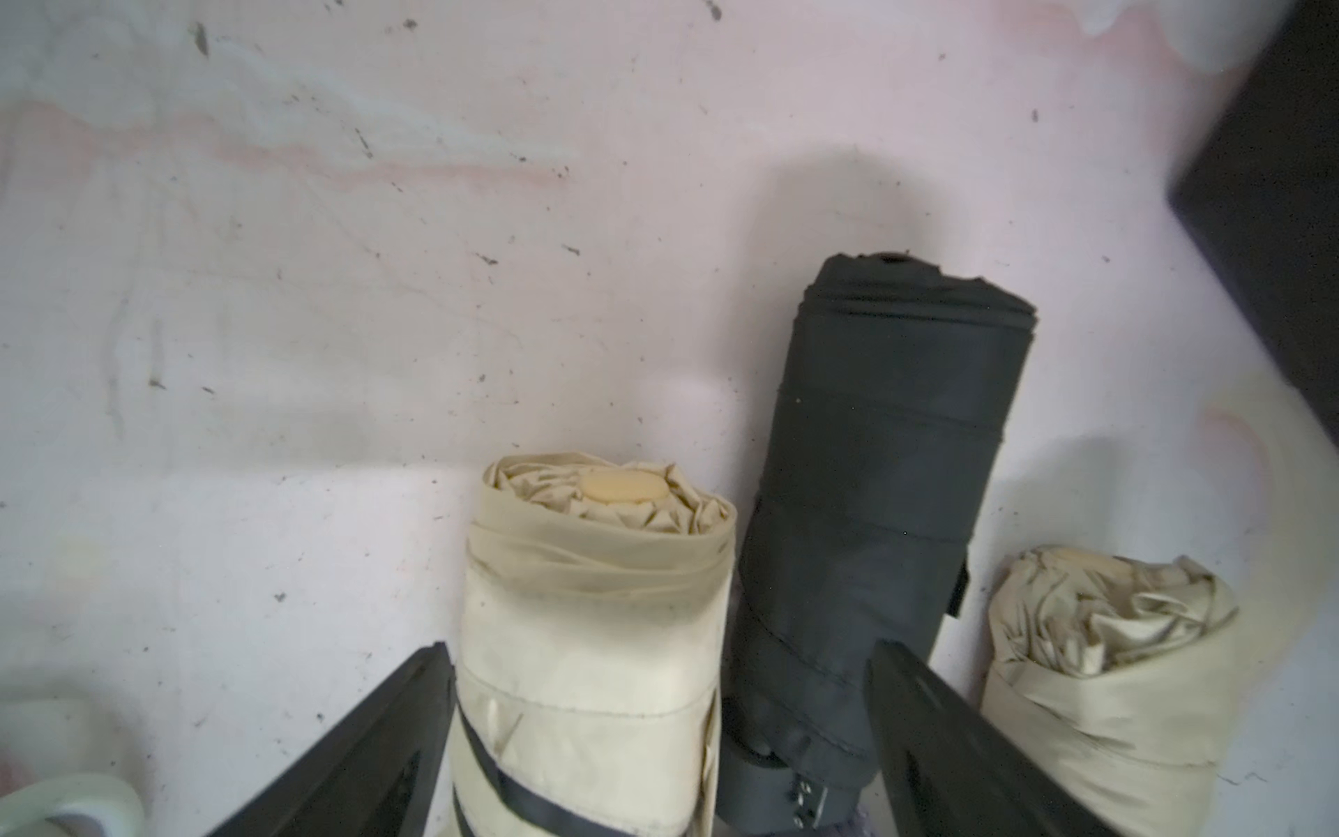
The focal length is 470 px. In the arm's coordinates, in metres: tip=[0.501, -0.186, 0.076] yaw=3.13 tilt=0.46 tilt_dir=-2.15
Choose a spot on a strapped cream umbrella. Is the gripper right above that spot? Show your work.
Strapped cream umbrella: pixel (594, 653)
Going straight down, the gripper lands at: (655, 660)
Error right in the image ≈ -0.012 m
Error up in the image ≈ 0.004 m
Image right, in the arm's axes = (cos(yaw), sin(yaw)) = (cos(3.13), sin(3.13)) = (-1.000, 0.012)
Image up, in the arm's axes = (-sin(yaw), cos(yaw)) = (-0.012, -1.000)
Move = error right × image right + error up × image up = -0.012 × (-1.000, 0.012) + 0.004 × (-0.012, -1.000) = (0.012, -0.004) m
Goal = tip + move = (0.501, -0.186) + (0.012, -0.004) = (0.513, -0.190) m
Length of the move = √(0.012² + (-0.004)²) = 0.013 m
Lined up (within 0.02 m)? 0.013 < 0.02, so yes
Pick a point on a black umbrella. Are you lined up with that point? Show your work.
Black umbrella: pixel (883, 471)
Going straight down, the gripper lands at: (655, 660)
Error right in the image ≈ 0.057 m
Error up in the image ≈ 0.035 m
Image right, in the arm's axes = (cos(yaw), sin(yaw)) = (cos(3.13), sin(3.13)) = (-1.000, 0.012)
Image up, in the arm's axes = (-sin(yaw), cos(yaw)) = (-0.012, -1.000)
Move = error right × image right + error up × image up = 0.057 × (-1.000, 0.012) + 0.035 × (-0.012, -1.000) = (-0.057, -0.034) m
Goal = tip + move = (0.501, -0.186) + (-0.057, -0.034) = (0.444, -0.220) m
Length of the move = √((-0.057)² + (-0.034)²) = 0.066 m
Lined up (within 0.02 m)? 0.066 ≥ 0.02, so no
